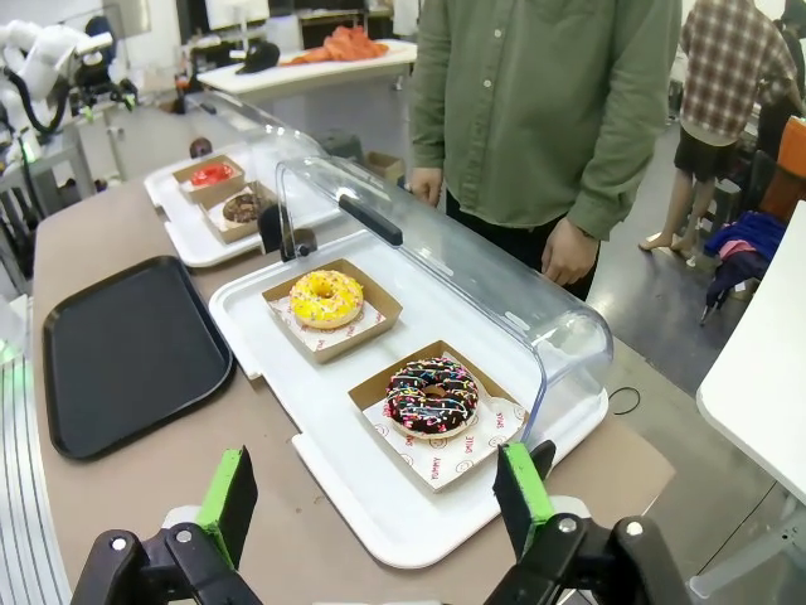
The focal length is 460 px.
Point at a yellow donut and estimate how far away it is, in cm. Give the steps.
Pixel: (325, 299)
Opposite edges: (291, 299), (363, 299)
Apparent size = 363 - 291 = 72 px
Real size ≈ 9.2 cm
Depth = focal length * real size / apparent size = 460 * 9.2 / 72 = 58.8 cm
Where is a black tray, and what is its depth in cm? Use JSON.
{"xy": [135, 349], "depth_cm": 54.7}
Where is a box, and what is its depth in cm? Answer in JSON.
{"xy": [329, 343], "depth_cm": 54.3}
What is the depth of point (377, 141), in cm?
274.4
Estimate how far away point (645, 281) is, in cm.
180.0
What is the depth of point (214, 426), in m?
0.462
